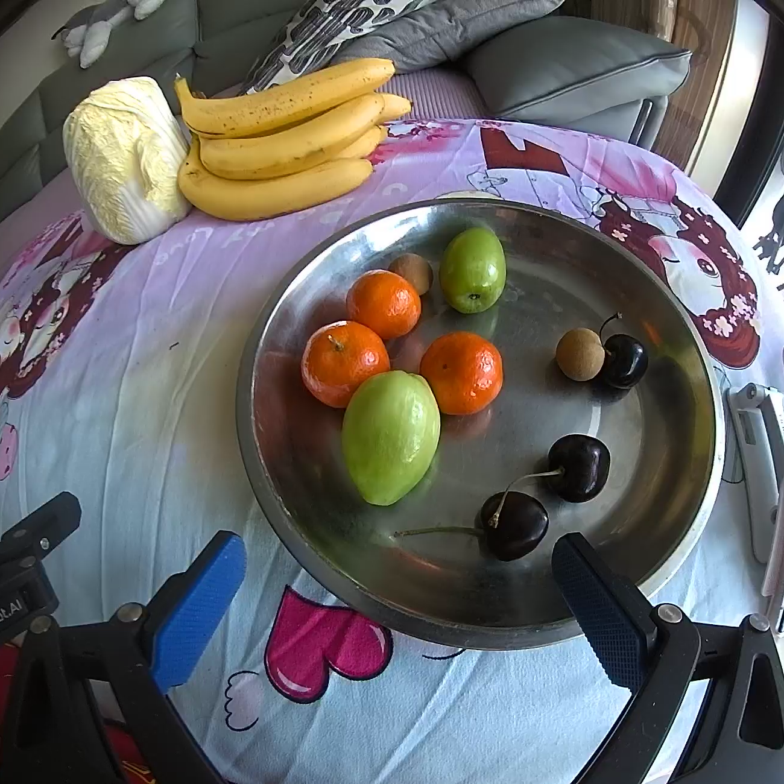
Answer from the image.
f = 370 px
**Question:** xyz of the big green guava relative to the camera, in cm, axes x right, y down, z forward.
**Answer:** (-0.2, 0.5, 13.4)

